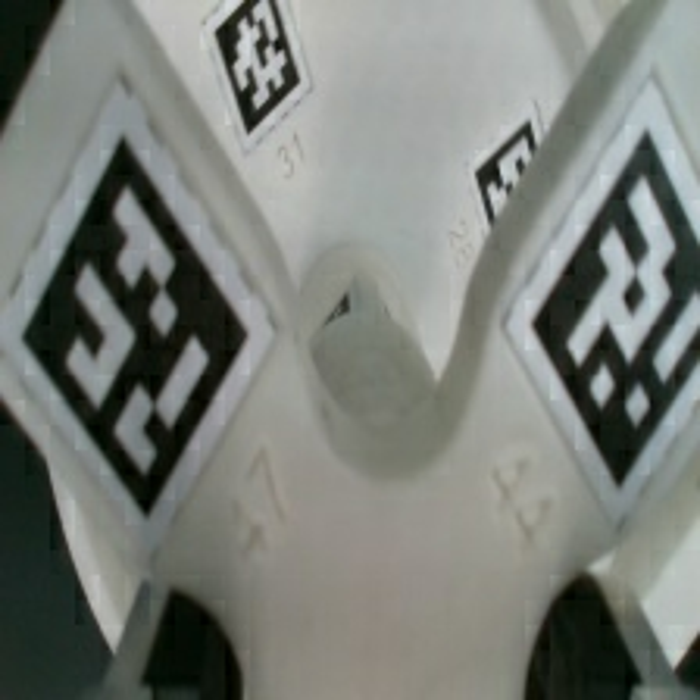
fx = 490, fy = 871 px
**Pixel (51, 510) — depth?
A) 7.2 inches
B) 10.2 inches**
A) 7.2 inches

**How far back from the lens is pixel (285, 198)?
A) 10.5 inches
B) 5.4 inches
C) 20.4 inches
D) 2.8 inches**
B) 5.4 inches

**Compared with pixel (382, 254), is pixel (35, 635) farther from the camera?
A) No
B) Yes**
B) Yes

